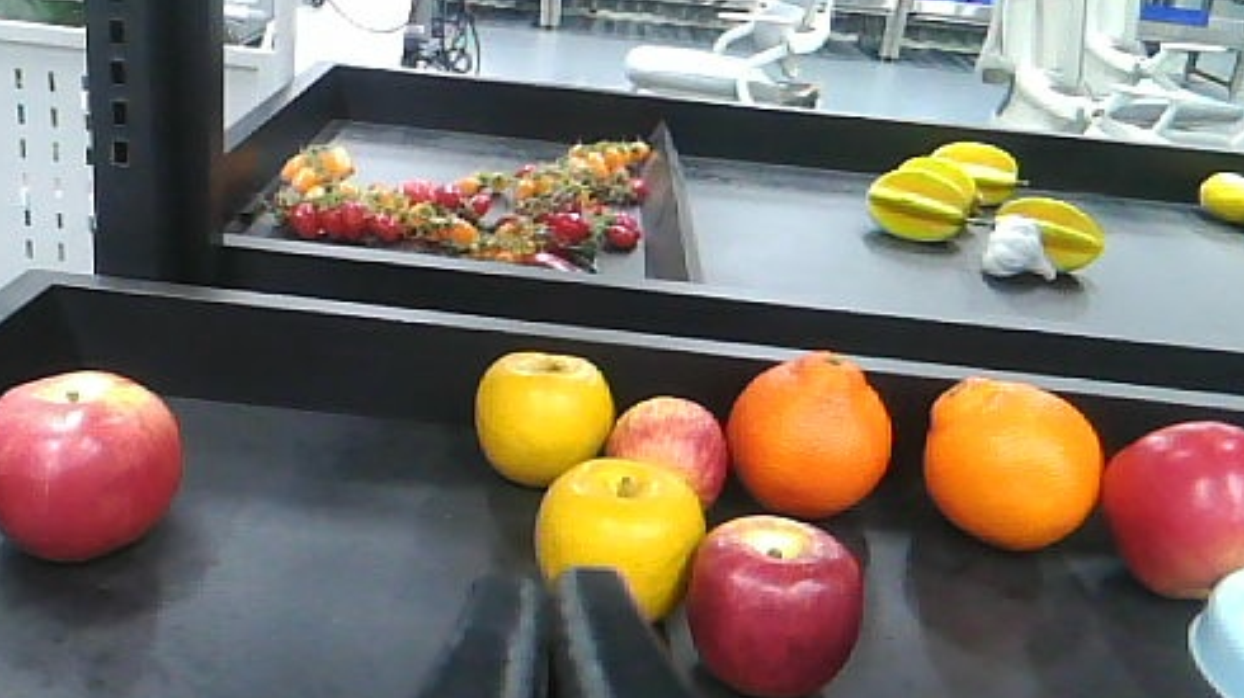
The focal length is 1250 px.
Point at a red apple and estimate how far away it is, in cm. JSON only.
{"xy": [775, 607], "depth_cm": 55.3}
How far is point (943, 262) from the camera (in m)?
1.242
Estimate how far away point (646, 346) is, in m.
0.788
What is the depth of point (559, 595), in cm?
11.2
